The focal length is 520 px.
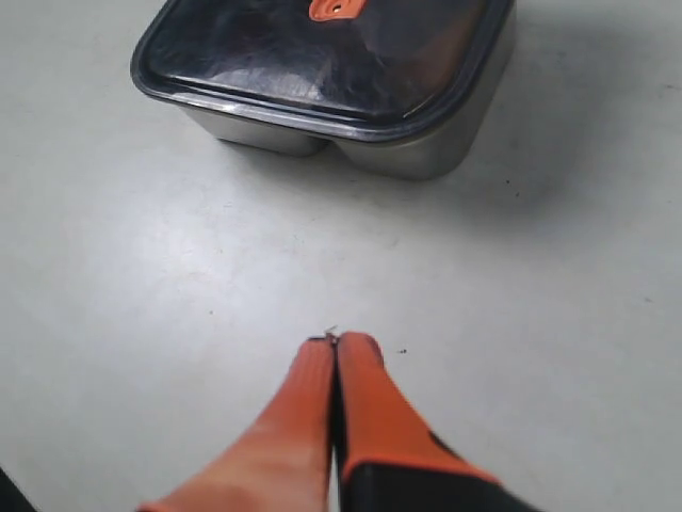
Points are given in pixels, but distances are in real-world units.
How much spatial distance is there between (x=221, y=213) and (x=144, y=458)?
148 mm

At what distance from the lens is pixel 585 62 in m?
0.293

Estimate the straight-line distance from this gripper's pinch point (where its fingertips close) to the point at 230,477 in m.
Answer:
0.056

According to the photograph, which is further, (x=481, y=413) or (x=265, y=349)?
(x=265, y=349)

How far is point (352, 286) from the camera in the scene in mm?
281

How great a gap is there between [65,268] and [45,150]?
0.452 ft

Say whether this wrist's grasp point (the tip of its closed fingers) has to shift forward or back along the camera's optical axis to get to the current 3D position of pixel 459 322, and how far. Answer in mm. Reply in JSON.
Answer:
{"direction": "forward", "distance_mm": 130}

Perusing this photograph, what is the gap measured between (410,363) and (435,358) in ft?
0.039

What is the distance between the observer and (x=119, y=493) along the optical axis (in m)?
0.276

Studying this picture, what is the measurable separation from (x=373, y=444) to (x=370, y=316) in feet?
0.639

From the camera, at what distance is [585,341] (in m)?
0.226

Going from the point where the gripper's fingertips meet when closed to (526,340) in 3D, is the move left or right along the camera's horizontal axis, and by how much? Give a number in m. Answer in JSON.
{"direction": "right", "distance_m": 0.084}

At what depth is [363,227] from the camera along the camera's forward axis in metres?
0.296

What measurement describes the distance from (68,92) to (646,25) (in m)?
0.459

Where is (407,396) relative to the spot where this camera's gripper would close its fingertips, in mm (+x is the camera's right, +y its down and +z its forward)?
(32, 43, 123)

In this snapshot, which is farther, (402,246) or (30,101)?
(30,101)

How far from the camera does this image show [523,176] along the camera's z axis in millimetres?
274

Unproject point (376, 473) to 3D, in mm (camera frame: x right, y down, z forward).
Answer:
(5, 30, 67)

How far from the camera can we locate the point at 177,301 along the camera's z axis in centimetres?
32.2

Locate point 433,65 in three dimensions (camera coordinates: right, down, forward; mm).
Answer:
(42, -76, 238)

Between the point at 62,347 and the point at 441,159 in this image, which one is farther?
the point at 62,347

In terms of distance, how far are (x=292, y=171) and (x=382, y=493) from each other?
28.5 cm

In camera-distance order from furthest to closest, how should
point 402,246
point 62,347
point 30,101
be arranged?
point 30,101 → point 62,347 → point 402,246

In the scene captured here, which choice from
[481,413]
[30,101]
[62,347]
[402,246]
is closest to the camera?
[481,413]

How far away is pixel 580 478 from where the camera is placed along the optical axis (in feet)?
0.668

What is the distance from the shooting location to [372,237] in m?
0.291

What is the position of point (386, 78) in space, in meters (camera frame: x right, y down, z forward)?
(0.022, -0.072, 0.244)
